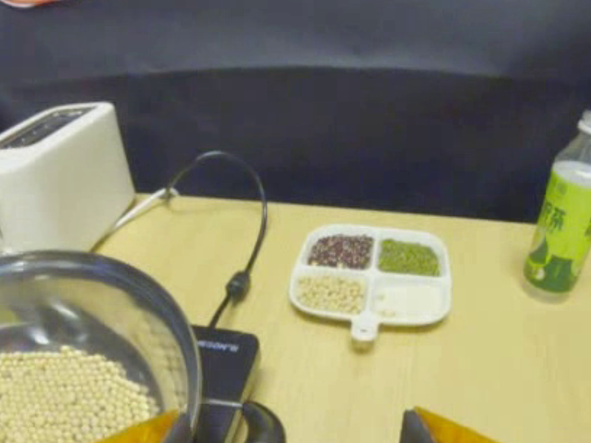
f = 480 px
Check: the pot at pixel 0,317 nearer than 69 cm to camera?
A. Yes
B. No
A
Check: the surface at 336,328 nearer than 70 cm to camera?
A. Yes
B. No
A
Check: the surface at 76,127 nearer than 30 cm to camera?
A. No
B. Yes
A
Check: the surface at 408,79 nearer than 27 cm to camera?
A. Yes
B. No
B
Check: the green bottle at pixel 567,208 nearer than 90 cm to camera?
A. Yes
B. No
A
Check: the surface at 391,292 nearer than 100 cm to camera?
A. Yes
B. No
A
